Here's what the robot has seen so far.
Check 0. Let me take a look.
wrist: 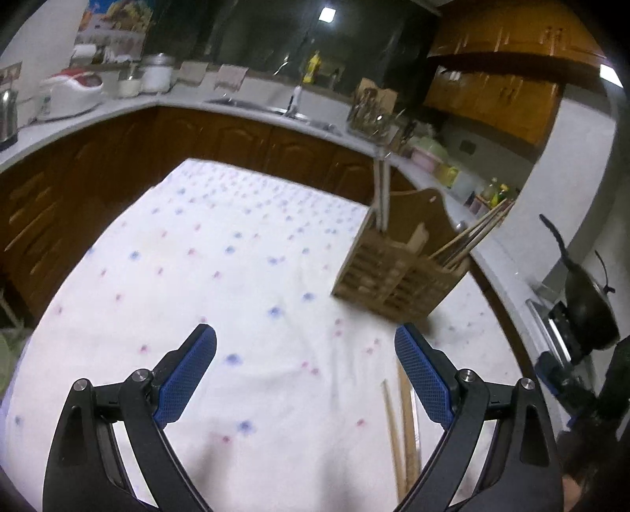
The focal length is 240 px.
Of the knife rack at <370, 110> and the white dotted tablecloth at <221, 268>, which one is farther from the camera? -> The knife rack.
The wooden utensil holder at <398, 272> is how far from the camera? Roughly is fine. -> Roughly 28 cm.
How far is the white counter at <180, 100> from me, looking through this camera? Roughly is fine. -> Roughly 103 cm.
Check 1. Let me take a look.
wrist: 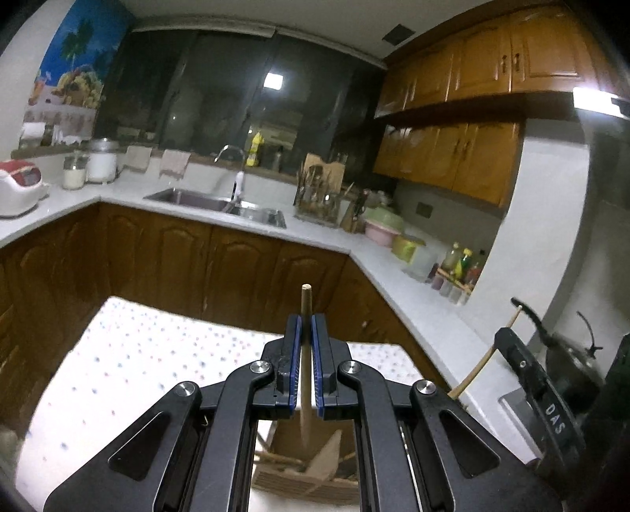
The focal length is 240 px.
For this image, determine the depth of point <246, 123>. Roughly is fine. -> Roughly 155 cm.
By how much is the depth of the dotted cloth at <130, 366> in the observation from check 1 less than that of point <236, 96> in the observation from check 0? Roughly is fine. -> 109 cm.
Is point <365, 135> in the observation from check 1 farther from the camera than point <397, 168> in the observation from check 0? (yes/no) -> Yes.
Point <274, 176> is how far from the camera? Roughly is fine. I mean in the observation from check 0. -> Roughly 127 cm.
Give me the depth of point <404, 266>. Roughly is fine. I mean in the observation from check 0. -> Roughly 28 cm.
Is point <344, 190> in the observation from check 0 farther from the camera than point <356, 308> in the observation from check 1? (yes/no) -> Yes.
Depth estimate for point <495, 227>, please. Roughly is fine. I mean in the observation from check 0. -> Roughly 80 cm.
